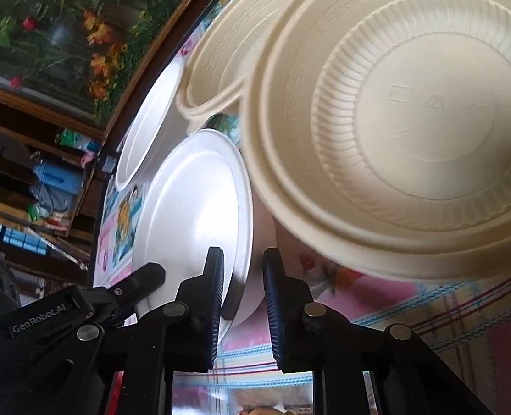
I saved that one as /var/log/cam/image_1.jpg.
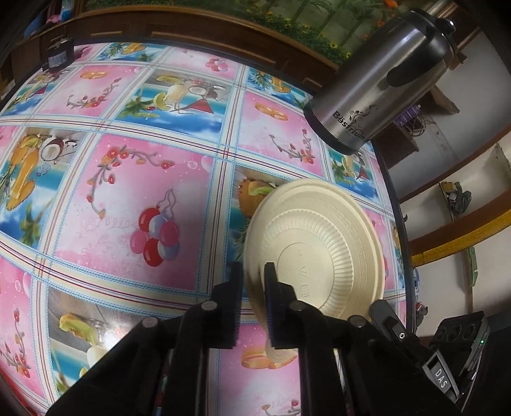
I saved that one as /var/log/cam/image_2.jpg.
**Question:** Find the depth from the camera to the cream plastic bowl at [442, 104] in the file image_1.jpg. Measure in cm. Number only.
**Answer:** 9.9

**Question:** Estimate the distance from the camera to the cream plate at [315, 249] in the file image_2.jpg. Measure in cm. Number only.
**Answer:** 16.4

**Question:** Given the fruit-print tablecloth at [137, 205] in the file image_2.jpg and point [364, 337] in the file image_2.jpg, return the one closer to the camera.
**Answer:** point [364, 337] in the file image_2.jpg

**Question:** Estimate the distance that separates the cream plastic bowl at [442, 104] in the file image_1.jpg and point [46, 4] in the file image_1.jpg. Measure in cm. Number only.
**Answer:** 143.8

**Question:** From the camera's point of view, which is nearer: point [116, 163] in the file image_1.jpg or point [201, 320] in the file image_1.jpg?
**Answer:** point [201, 320] in the file image_1.jpg

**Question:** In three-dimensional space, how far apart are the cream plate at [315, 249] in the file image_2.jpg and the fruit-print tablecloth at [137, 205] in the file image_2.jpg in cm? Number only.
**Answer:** 15.3

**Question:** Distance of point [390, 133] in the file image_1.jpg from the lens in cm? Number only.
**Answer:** 11.9

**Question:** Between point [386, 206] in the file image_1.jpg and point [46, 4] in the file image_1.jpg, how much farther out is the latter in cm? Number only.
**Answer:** 61.9

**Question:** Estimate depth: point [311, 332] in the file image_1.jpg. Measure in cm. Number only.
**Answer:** 7.5

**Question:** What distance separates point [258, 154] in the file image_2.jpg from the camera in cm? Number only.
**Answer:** 20.9

